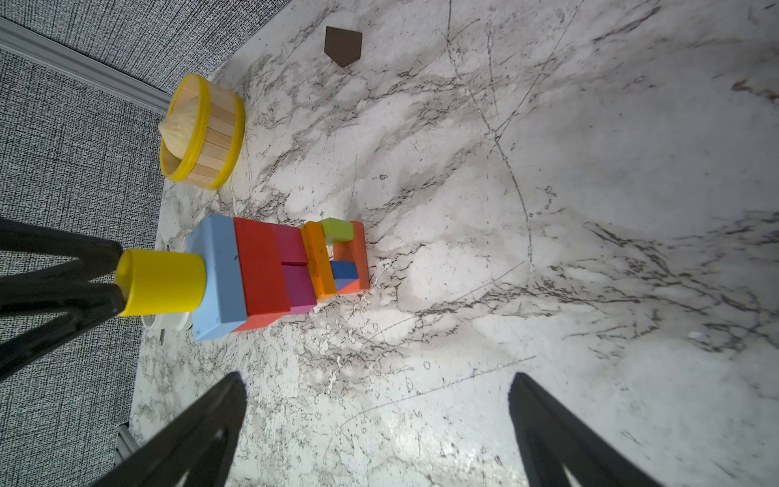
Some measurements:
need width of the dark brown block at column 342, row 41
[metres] Somewhere near 0.038 m.
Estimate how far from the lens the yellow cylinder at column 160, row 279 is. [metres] Maybe 0.132 m.
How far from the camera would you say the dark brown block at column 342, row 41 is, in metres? That's 0.291 m.
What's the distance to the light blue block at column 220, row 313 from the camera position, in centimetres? Somewhere near 13.7 cm.
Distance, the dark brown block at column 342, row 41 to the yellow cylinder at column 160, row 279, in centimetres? About 27.5 cm.
